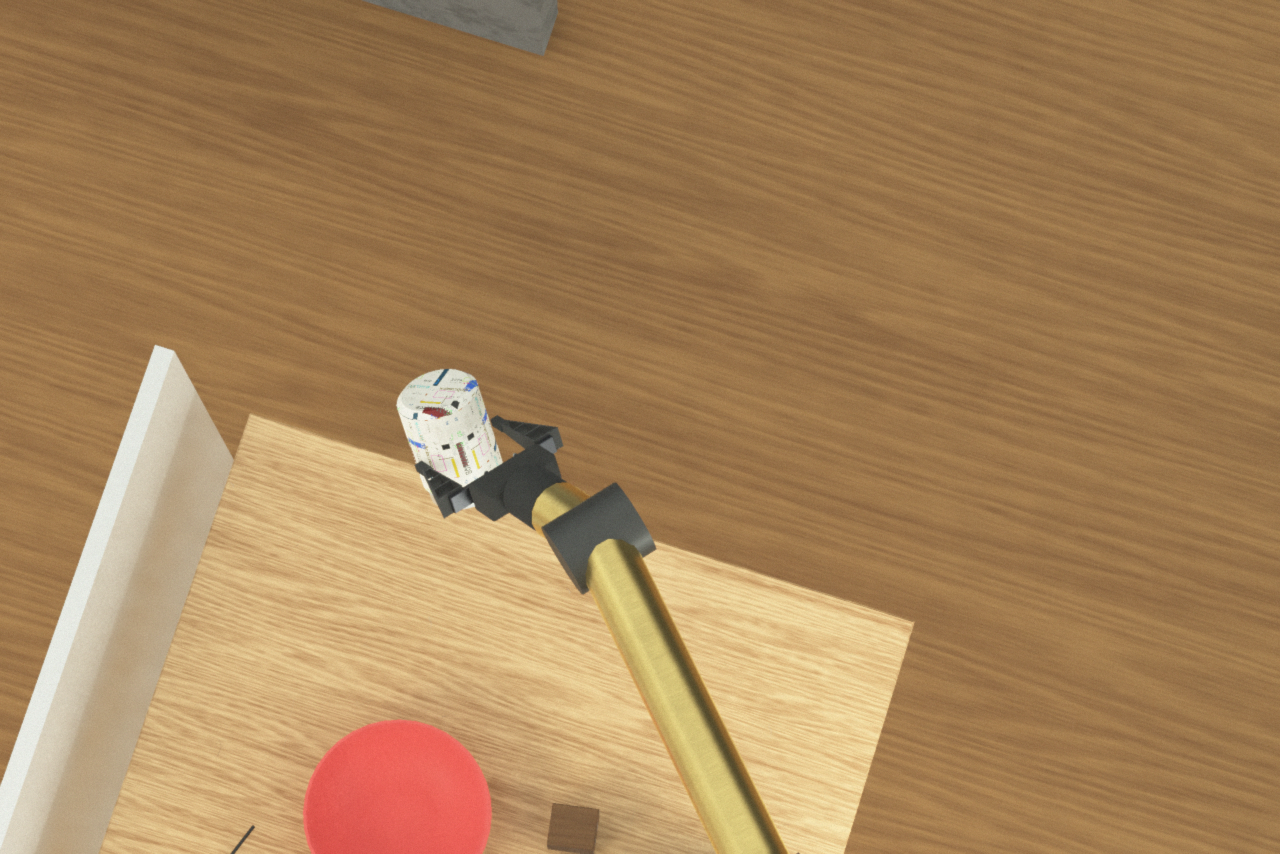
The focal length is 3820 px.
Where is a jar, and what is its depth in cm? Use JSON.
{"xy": [448, 426], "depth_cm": 363.2}
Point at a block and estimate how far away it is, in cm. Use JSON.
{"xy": [573, 829], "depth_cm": 378.5}
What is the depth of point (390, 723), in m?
3.80
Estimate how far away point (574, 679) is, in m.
3.87
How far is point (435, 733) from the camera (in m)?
3.81
